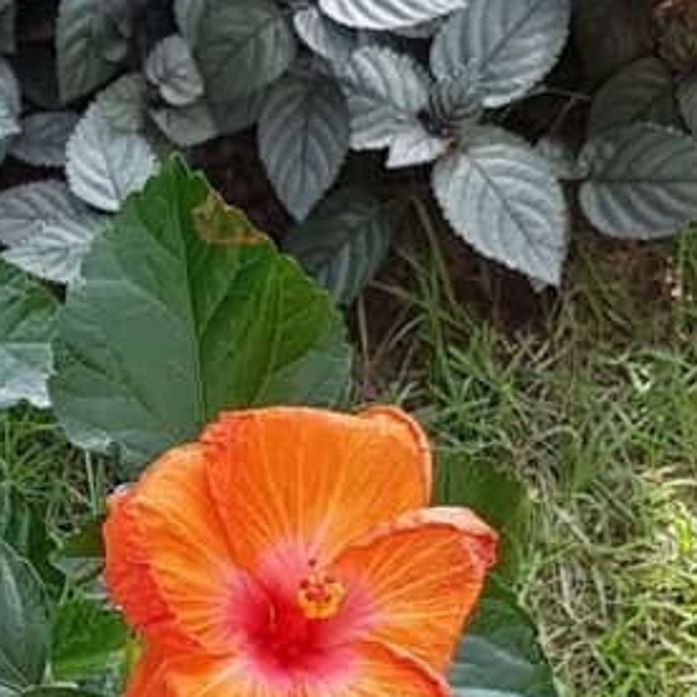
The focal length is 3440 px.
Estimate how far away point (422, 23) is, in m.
1.931
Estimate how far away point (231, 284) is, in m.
1.086
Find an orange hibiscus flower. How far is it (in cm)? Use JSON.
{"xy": [294, 602], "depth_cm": 102.3}
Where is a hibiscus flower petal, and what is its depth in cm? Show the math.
Position in the image: (311, 483)
Endpoints: (215, 506), (428, 455)
Size in pixels = √((428 - 215)² + (506 - 455)²) = 219 px
Actual size ≈ 6.5 cm
Depth = focal length × actual size / size in pixels = 3440 × 6.5 / 219 = 102.1 cm
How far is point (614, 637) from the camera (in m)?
1.879
